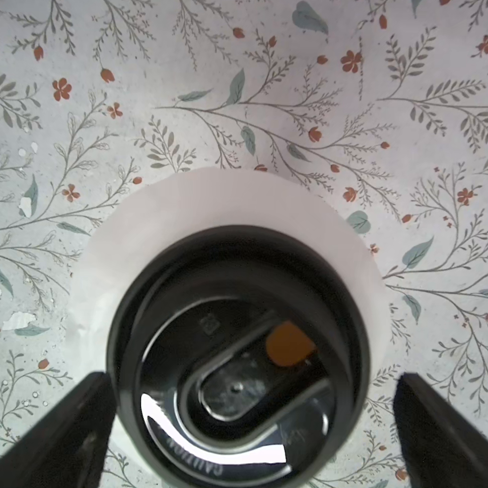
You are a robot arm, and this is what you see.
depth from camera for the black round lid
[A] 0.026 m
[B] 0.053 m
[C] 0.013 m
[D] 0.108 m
D

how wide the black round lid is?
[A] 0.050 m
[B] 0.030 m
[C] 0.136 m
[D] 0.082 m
D

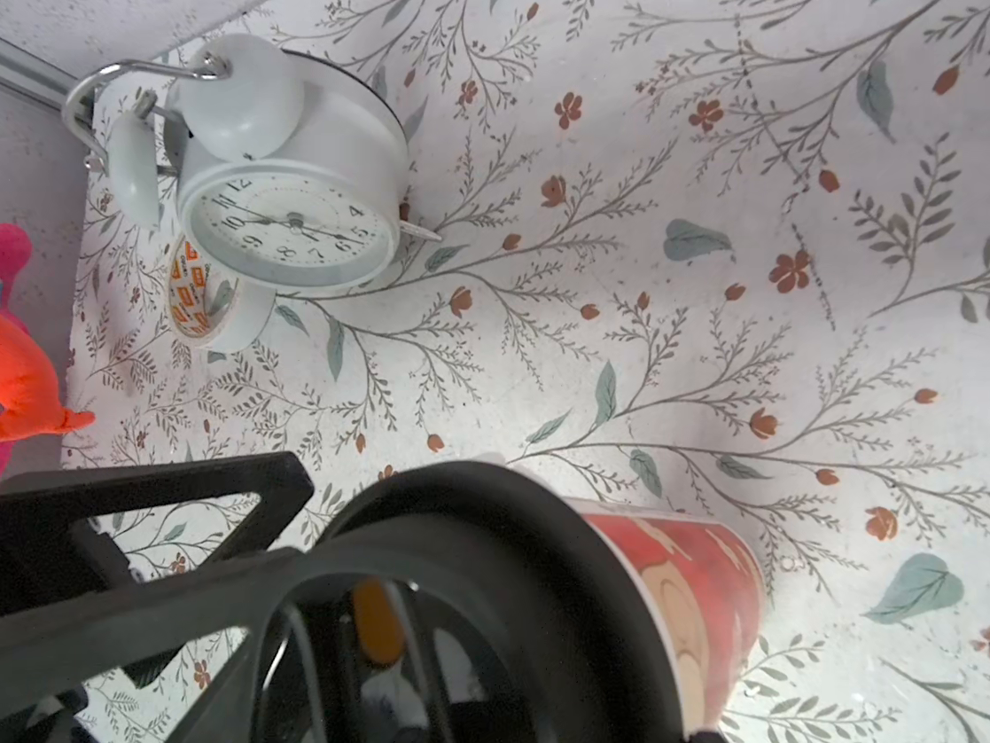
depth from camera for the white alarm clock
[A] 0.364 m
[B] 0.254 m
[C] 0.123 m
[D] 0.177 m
B

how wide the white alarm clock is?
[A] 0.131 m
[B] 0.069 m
A

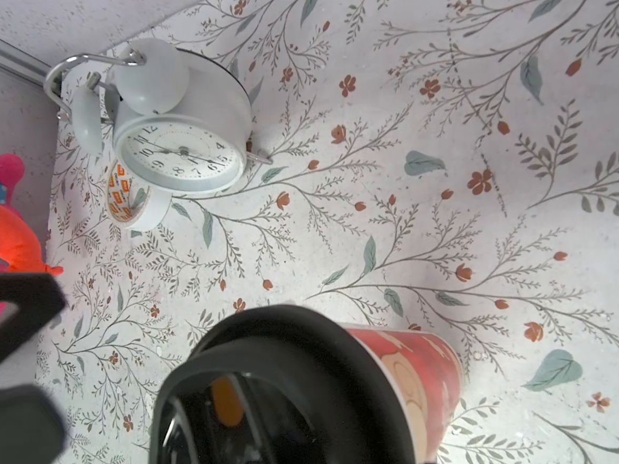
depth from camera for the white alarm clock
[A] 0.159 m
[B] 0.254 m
B

